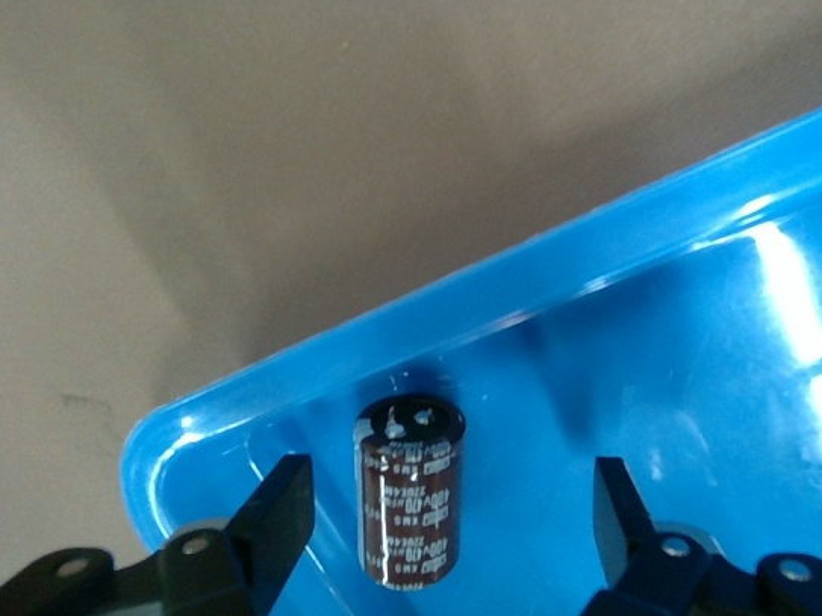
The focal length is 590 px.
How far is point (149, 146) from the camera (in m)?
0.169
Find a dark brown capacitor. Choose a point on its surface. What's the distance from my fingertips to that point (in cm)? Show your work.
Where the fingertips would meet: pixel (452, 497), depth ≈ 16.4 cm
Dark brown capacitor: pixel (409, 500), depth ≈ 15.1 cm
Ahead = object depth − fingertip depth = 15.1 − 16.4 = -1.3 cm
Right of the fingertips ≈ -1.0 cm
Down from the fingertips ≈ -0.4 cm
Total distance = √(ahead² + right² + down²) = √((-1.3)² + (-1.0)² + (-0.4)²) = 1.7 cm
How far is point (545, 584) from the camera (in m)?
0.187
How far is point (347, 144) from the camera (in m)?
0.158
